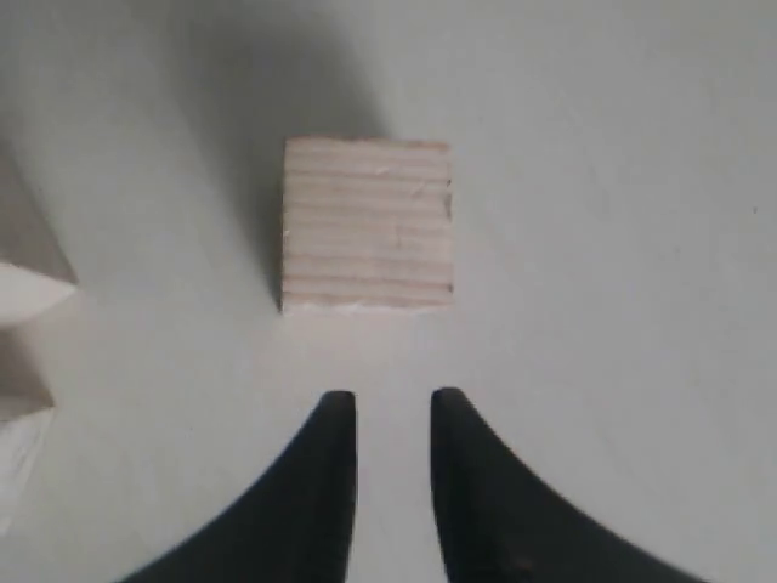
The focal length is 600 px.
The arm nudges the small pale wood cube @ (368, 225) directly toward the large pale wood cube @ (37, 273). In which image direction does the small pale wood cube @ (368, 225) move, left or right?
Left.
Listing them left to right as the camera sees them, which should I name first, the small pale wood cube @ (368, 225) or the large pale wood cube @ (37, 273)?
The large pale wood cube.
